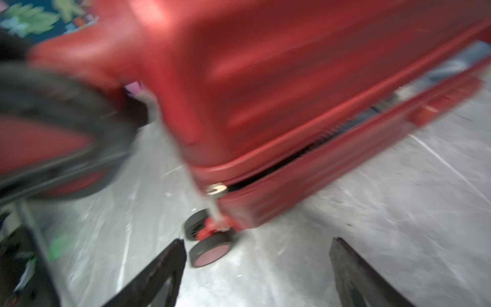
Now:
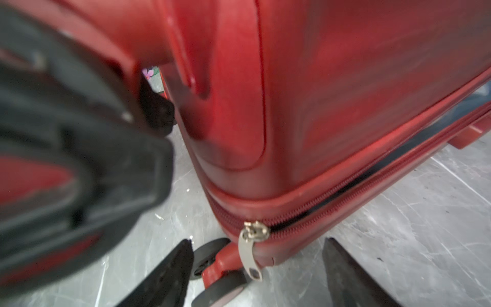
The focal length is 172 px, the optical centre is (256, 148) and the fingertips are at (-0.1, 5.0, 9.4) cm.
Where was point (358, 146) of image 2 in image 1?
[289, 126]
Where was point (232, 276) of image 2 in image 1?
[218, 234]
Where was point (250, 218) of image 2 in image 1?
[212, 181]
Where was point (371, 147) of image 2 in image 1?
[303, 126]
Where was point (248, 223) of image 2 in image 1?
[211, 184]
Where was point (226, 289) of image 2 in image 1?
[214, 243]
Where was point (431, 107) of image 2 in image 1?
[362, 95]
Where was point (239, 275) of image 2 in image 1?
[226, 234]
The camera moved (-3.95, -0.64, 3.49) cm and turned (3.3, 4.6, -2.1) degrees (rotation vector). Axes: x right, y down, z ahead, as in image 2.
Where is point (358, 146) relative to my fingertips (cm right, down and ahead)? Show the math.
Same point in image 1: (289, 126)
Lens distortion: small
With the camera's turn undone = (289, 126) rotated by (-3.3, -4.6, 2.1) degrees = (275, 137)
Parallax in x = 275 − 358 = -83 px
Pixels from centre = 275 − 256 = 19 px
Depth = (focal length × move right − pixels from centre × move ahead) ÷ parallax = (172 × (-3.95) − 19 × 3.49) ÷ (-83) = (-679.4 − 66.31) ÷ (-83) = -745.71 ÷ (-83) = 9.0 cm
Right of the camera = (x − centre x) × depth ÷ focal length = (358 − 256) × 9.0 ÷ 172 = 5.3 cm
Down from the camera = (y − centre y) × depth ÷ focal length = (146 − 148) × 9.0 ÷ 172 = -0.1 cm
Offset = (right, down, depth) − fingertips = (5.3, -0.1, 9.0) − (-0.1, 5.0, 9.4) = (5.4, -5.1, -0.4) cm
Between the fingers? no
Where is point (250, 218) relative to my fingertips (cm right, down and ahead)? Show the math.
Same point in image 1: (212, 181)
Lens distortion: small
With the camera's turn undone = (212, 181) rotated by (-3.3, -4.6, 2.1) degrees = (195, 190)
Parallax in x = 195 − 250 = -55 px
Pixels from centre = 195 − 256 = -61 px
Depth = (focal length × move right − pixels from centre × move ahead) ÷ parallax = (172 × (-3.95) − (-61) × 3.49) ÷ (-55) = (-679.4 − (-212.89)) ÷ (-55) = -466.51 ÷ (-55) = 8.5 cm
Right of the camera = (x − centre x) × depth ÷ focal length = (250 − 256) × 8.5 ÷ 172 = -0.3 cm
Down from the camera = (y − centre y) × depth ÷ focal length = (218 − 148) × 8.5 ÷ 172 = 3.5 cm
Offset = (right, down, depth) − fingertips = (-0.3, 3.5, 8.5) − (-0.1, 5.0, 9.4) = (-0.2, -1.5, -0.9) cm
Between the fingers? no
